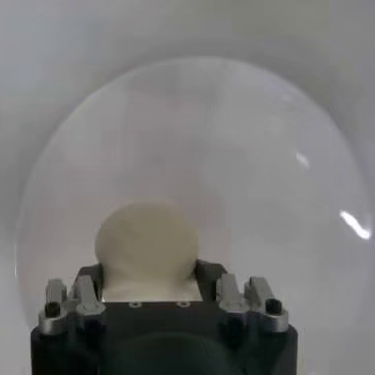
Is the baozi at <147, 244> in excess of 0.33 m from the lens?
No
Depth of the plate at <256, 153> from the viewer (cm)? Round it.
31 cm
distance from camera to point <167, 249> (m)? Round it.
0.23 m
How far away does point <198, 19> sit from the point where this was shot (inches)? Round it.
12 in
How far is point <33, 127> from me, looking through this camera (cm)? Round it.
26 cm
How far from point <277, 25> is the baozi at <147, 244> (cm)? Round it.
24 cm
